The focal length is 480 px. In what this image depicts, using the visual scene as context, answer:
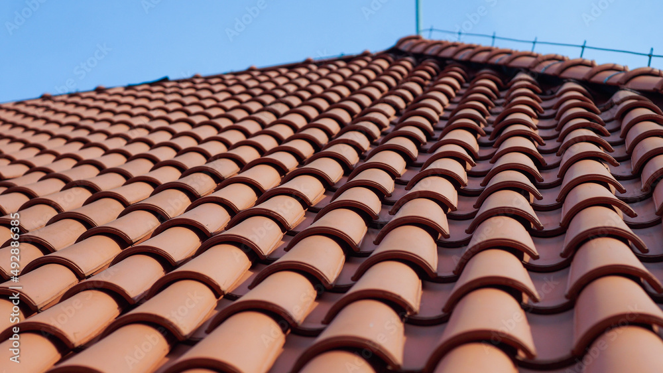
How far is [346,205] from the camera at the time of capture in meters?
2.88

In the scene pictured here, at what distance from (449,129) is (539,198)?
1.28 m

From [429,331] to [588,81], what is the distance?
3.92 m

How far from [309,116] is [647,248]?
3227 millimetres

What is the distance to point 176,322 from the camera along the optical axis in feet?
6.86

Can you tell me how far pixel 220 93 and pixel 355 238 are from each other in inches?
169

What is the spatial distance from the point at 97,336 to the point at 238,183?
1439 millimetres

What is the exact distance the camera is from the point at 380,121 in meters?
4.47

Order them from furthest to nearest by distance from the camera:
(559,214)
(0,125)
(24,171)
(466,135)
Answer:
1. (0,125)
2. (24,171)
3. (466,135)
4. (559,214)

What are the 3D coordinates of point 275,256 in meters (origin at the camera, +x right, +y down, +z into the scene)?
(-0.32, 0.40, 2.73)

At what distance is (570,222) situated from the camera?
100 inches

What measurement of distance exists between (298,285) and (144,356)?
0.70 m

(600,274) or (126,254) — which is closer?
(600,274)

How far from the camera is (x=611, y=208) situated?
2.53 metres

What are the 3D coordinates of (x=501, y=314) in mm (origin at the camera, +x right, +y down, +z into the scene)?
(630, 475, 1792)

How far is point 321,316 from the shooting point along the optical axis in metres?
2.20

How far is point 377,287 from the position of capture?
2.02 metres

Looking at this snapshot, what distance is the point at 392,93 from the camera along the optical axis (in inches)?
208

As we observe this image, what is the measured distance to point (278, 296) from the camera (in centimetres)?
210

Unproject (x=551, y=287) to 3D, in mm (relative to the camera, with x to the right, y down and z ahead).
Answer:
(1004, 459, 2211)

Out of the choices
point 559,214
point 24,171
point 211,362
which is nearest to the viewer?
point 211,362
